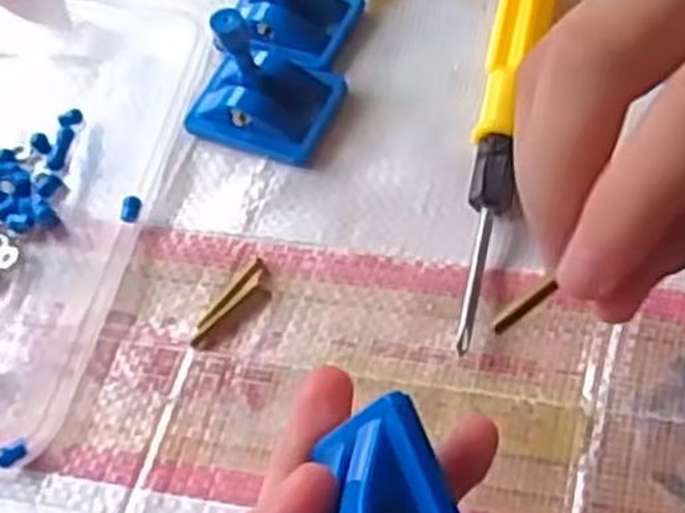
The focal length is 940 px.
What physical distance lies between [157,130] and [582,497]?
17.9 cm

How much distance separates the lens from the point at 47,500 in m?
0.269

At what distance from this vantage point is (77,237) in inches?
12.08

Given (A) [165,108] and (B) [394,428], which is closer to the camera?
(B) [394,428]

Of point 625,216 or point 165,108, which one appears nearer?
point 625,216

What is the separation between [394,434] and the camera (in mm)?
175

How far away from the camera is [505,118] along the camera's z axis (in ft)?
0.901

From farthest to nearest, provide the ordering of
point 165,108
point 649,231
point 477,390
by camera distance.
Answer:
point 165,108, point 477,390, point 649,231

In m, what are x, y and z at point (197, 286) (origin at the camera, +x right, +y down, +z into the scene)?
(-0.041, 0.008, 0.290)

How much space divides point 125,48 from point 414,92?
0.104 meters

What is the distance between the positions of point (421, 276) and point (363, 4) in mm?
108

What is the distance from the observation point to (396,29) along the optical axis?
32.3cm

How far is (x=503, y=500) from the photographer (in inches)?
9.53

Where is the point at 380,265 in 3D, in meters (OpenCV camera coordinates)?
(0.012, 0.002, 0.279)

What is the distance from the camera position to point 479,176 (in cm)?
27.4

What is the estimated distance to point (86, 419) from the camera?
0.909ft

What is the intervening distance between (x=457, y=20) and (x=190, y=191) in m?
0.107

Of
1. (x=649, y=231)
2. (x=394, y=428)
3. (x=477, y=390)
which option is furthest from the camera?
(x=477, y=390)

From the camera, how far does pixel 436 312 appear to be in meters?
0.270

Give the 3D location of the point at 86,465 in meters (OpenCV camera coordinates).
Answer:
(-0.065, 0.054, 0.271)

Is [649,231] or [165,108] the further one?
[165,108]

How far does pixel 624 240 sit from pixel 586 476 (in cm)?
10.6

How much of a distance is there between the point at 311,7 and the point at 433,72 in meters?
0.047
